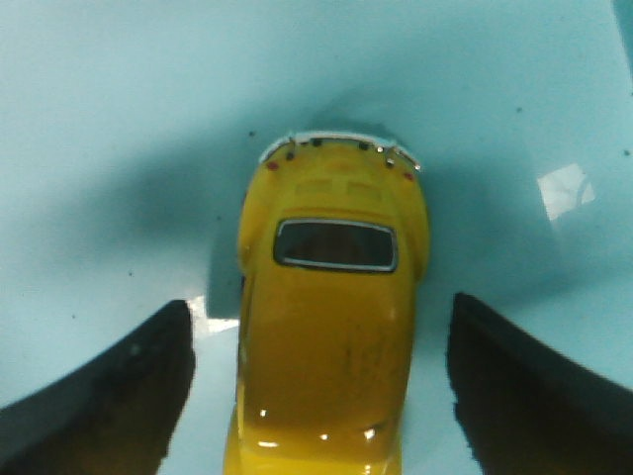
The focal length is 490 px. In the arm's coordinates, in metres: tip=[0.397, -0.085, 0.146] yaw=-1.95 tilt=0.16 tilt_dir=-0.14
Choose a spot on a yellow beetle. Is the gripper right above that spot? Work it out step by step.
Yellow beetle: pixel (332, 241)
Going straight down, the gripper lands at: (315, 356)
Error right in the image ≈ 0.002 m
Error up in the image ≈ 0.030 m
Image right, in the arm's axes = (cos(yaw), sin(yaw)) = (cos(-1.95), sin(-1.95)) = (-0.370, -0.929)
Image up, in the arm's axes = (-sin(yaw), cos(yaw)) = (0.929, -0.370)
Move = error right × image right + error up × image up = 0.002 × (-0.370, -0.929) + 0.030 × (0.929, -0.370) = (0.027, -0.013) m
Target = tip + move = (0.397, -0.085) + (0.027, -0.013) = (0.424, -0.098) m
Length of the move = √(0.027² + (-0.013)²) = 0.030 m
Lined up (within 0.02 m)? 0.030 ≥ 0.02, so no
